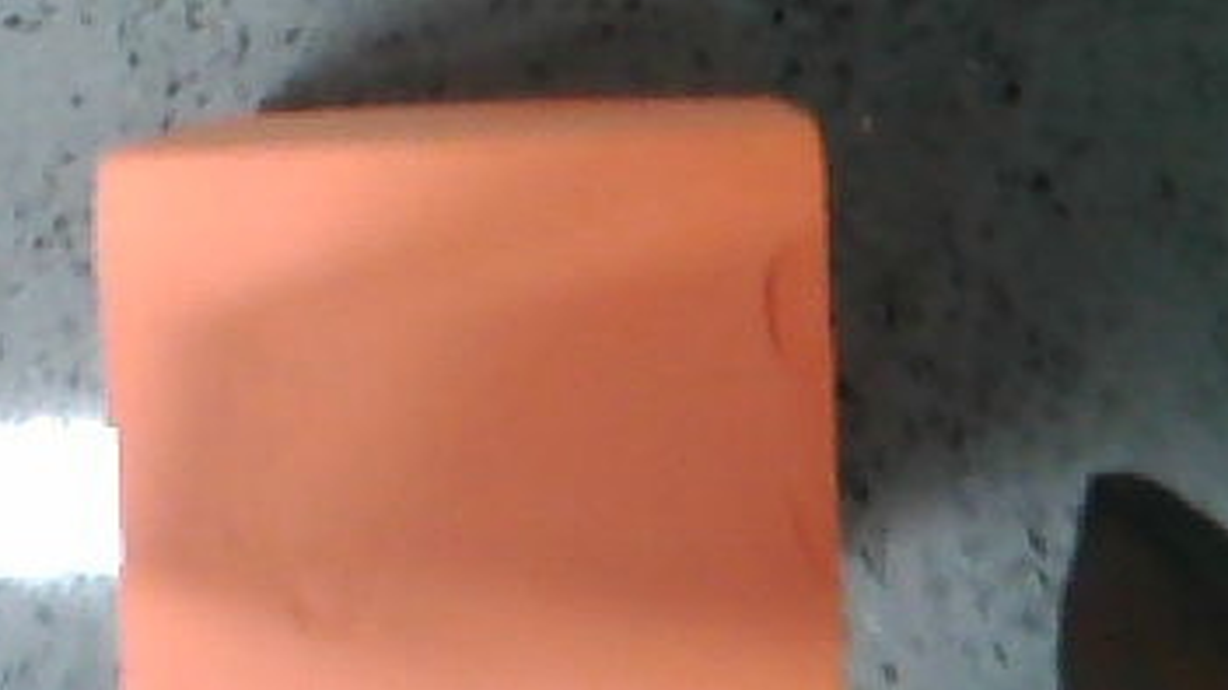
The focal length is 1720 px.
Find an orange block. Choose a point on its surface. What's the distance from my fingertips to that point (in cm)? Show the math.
Where the fingertips would meet: pixel (550, 625), depth: about 11.7 cm
Orange block: pixel (467, 376), depth: about 14.6 cm
Forward = object depth - fingertip depth = 14.6 - 11.7 = 2.9 cm
Right of the fingertips: about -0.6 cm
Down from the fingertips: about -1.3 cm
Distance = sqrt(forward^2 + right^2 + down^2) = sqrt(2.9^2 + (-0.6)^2 + (-1.3)^2) = 3.2 cm
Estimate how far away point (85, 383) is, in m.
0.208
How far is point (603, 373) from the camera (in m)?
0.145
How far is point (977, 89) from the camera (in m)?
0.200
